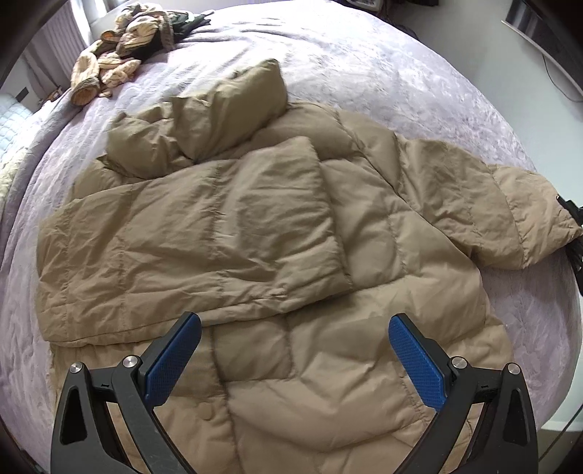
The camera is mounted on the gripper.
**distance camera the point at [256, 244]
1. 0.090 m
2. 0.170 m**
2. 0.170 m

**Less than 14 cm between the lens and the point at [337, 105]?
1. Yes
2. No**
2. No

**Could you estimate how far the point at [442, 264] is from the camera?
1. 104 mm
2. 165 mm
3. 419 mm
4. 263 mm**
2. 165 mm

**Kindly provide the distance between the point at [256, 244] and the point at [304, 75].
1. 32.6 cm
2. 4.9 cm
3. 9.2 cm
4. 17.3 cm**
1. 32.6 cm

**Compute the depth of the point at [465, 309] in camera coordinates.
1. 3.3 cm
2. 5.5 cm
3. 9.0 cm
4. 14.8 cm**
4. 14.8 cm

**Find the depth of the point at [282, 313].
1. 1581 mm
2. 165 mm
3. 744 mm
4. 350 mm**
2. 165 mm

